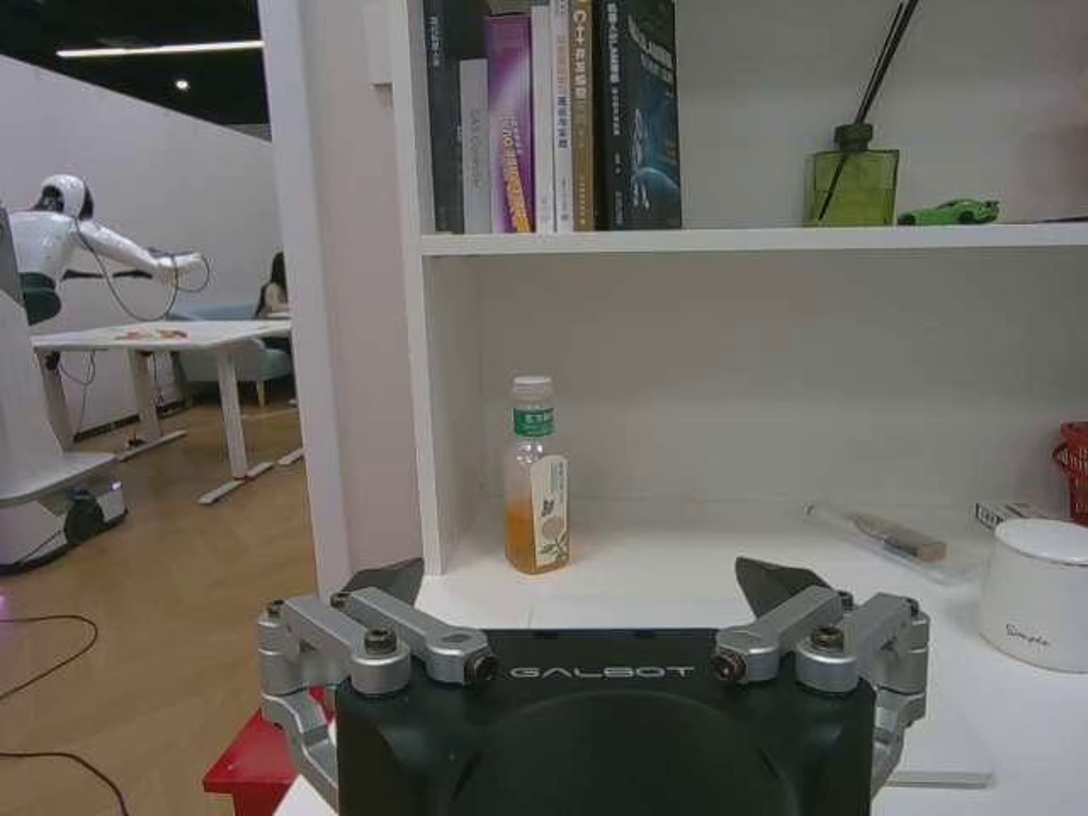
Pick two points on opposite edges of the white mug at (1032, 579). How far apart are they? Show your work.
Actual size ≈ 12.0 cm
Opposite edges: (1032, 517), (1032, 665)
Size in the image = 665 - 517 = 148 px
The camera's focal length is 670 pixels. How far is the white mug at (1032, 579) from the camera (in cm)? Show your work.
Depth = focal length × actual size / size in the image = 670 × 12.0 / 148 = 54.3 cm
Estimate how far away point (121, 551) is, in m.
2.590
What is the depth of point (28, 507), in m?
2.410
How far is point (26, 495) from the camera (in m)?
2.385
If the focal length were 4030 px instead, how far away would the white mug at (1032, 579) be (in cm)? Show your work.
Depth = focal length × actual size / size in the image = 4030 × 12.0 / 148 = 326.8 cm
